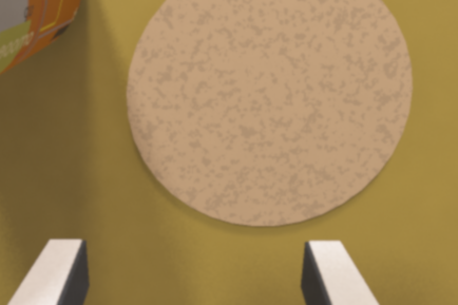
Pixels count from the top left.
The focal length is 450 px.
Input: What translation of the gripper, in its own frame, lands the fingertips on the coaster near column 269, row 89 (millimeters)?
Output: 25 mm right, 17 mm up, 66 mm forward
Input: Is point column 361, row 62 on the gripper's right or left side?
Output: right
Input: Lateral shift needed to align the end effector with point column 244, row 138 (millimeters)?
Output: 16 mm right
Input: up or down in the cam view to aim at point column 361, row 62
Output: up
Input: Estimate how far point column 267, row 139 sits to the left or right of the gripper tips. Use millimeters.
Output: 25 mm right
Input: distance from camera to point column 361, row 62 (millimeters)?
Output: roughly 149 mm
